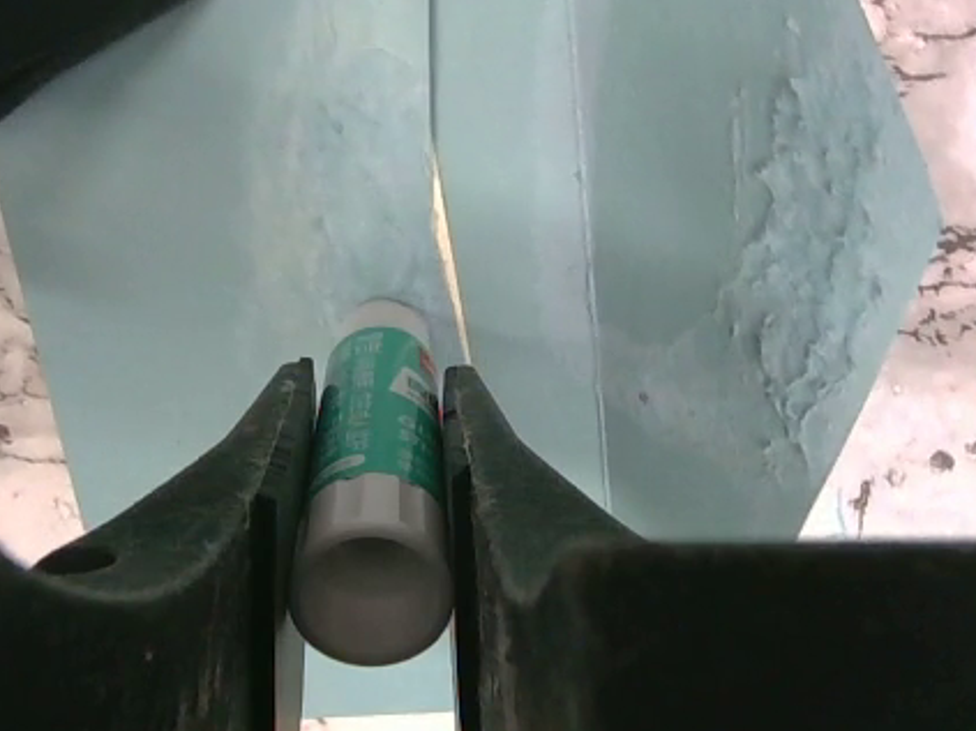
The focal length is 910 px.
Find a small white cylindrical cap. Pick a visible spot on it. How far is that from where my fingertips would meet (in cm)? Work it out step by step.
Where the fingertips would meet: pixel (391, 388), depth ≈ 14.9 cm
Small white cylindrical cap: pixel (370, 575), depth ≈ 10.2 cm
Forward = object depth − fingertip depth = 10.2 − 14.9 = -4.7 cm
Right of the fingertips ≈ -0.1 cm
Down from the fingertips ≈ 1.5 cm
Straight-line distance = √(forward² + right² + down²) = √((-4.7)² + (-0.1)² + 1.5²) = 4.9 cm
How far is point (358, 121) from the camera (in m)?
0.16
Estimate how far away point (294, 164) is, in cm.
16.6
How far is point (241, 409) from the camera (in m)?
0.18
